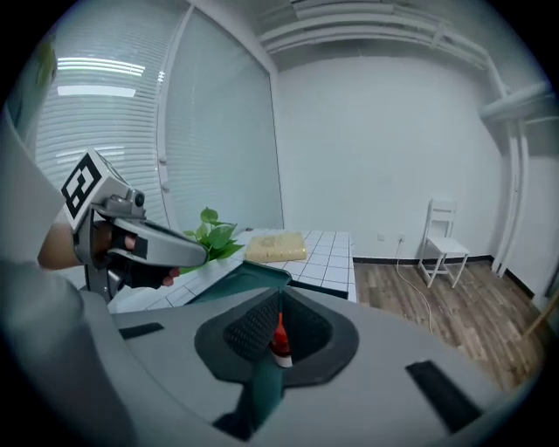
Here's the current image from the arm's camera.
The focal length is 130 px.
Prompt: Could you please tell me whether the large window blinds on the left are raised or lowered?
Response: Lowered

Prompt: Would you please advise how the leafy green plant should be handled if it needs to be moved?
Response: Support it from its base and avoid squeezing or bending the leaves.

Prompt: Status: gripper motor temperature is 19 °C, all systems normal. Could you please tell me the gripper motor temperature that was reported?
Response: 19 °C

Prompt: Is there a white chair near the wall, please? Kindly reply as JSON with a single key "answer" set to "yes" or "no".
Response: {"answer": "yes"}

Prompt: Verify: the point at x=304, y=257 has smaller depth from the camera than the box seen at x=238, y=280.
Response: No

